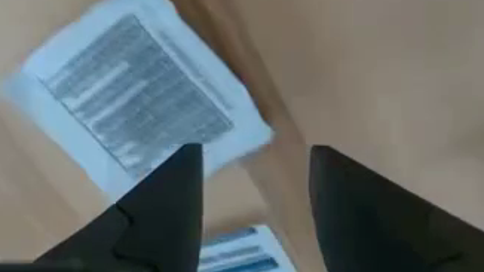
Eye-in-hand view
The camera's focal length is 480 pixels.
Estimate the camera's range to the blue-printed strip at pixel [245, 269].
Looks like 145 millimeters.
